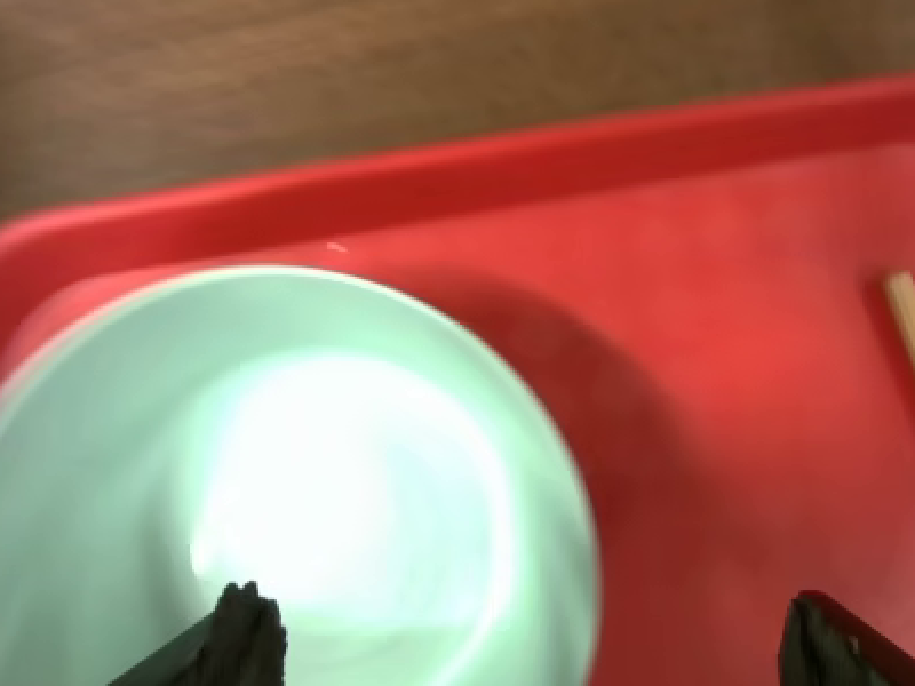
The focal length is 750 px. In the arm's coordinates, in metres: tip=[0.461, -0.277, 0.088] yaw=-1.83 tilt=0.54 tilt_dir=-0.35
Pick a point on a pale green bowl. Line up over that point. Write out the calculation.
Pale green bowl: at (261, 533)
Where the gripper would land: (514, 546)
Offset right in the picture ≈ -0.059 m
Offset up in the picture ≈ 0.002 m
Picture right, in the arm's axes = (cos(yaw), sin(yaw)) = (cos(-1.83), sin(-1.83)) = (-0.256, -0.967)
Picture up, in the arm's axes = (-sin(yaw), cos(yaw)) = (0.967, -0.256)
Move = offset right · picture right + offset up · picture up = -0.059 · (-0.256, -0.967) + 0.002 · (0.967, -0.256) = (0.017, 0.057) m
New position = tip + move = (0.461, -0.277) + (0.017, 0.057) = (0.478, -0.220) m
Distance to move = √(0.017² + 0.057²) = 0.059 m
Lined up before moving (within 0.02 m)? 0.059 ≥ 0.02, so no
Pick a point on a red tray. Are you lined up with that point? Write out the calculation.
Red tray: at (717, 302)
Where the gripper would land: (514, 546)
Offset right in the picture ≈ 0.051 m
Offset up in the picture ≈ 0.060 m
Picture right, in the arm's axes = (cos(yaw), sin(yaw)) = (cos(-1.83), sin(-1.83)) = (-0.256, -0.967)
Picture up, in the arm's axes = (-sin(yaw), cos(yaw)) = (0.967, -0.256)
Move = offset right · picture right + offset up · picture up = 0.051 · (-0.256, -0.967) + 0.060 · (0.967, -0.256) = (0.045, -0.065) m
New position = tip + move = (0.461, -0.277) + (0.045, -0.065) = (0.506, -0.342) m
Distance to move = √(0.045² + (-0.065)²) = 0.079 m
Lined up (within 0.02 m)? 0.079 ≥ 0.02, so no
